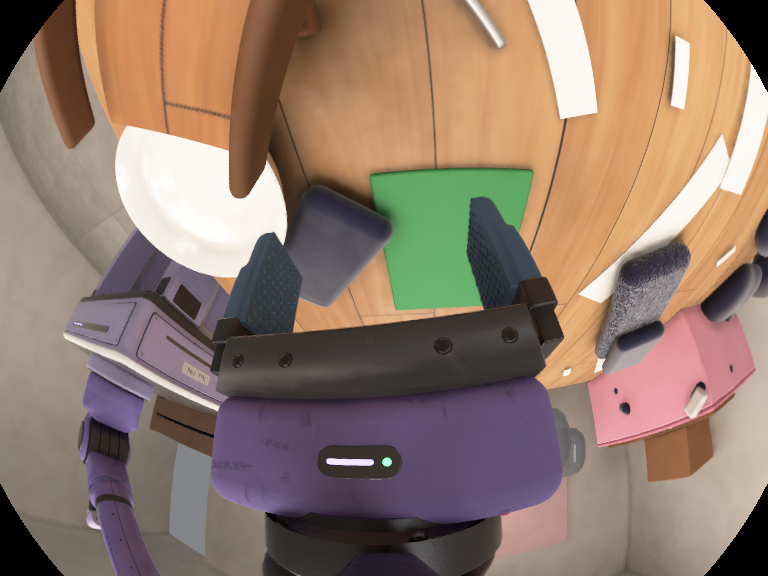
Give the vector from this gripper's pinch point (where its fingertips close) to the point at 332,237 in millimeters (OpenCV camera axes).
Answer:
(-52, -32, 148)

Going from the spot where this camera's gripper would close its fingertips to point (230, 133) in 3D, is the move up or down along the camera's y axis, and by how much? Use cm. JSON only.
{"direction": "up", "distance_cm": 4.7}

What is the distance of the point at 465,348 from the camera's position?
61 millimetres

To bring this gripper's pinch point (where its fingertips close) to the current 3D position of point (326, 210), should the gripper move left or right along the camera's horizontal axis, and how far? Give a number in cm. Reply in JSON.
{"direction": "left", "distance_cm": 5.3}

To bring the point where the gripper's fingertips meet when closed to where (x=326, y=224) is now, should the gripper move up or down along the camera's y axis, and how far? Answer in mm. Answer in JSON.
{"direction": "up", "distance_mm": 43}

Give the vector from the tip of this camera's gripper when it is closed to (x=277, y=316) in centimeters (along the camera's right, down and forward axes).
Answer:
(-4.5, 3.7, -1.6)

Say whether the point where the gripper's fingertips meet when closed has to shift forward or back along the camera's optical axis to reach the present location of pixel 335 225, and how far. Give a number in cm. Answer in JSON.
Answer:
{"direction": "forward", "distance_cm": 13.4}

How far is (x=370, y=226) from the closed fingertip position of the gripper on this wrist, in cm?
14.4

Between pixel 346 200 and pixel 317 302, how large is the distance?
18.4cm

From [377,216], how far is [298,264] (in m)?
0.122

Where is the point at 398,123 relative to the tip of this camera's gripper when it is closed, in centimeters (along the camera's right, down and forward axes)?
(1.8, -13.0, 8.0)

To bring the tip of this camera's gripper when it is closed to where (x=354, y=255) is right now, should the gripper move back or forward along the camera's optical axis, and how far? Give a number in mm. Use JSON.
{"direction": "forward", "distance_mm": 169}

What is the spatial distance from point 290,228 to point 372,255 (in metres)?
0.101

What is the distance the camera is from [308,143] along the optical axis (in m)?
0.226

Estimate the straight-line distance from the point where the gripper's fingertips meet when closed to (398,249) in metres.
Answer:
0.208

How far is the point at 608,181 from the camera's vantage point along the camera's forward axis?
0.717 ft

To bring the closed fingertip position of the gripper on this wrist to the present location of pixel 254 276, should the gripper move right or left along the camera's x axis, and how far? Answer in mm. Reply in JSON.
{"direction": "left", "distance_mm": 51}

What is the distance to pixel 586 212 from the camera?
26.2 centimetres

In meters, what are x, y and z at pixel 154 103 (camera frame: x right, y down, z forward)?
(-0.161, -0.130, 0.097)

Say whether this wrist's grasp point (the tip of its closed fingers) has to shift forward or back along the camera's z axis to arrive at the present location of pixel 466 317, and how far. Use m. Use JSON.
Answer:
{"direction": "back", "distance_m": 0.063}
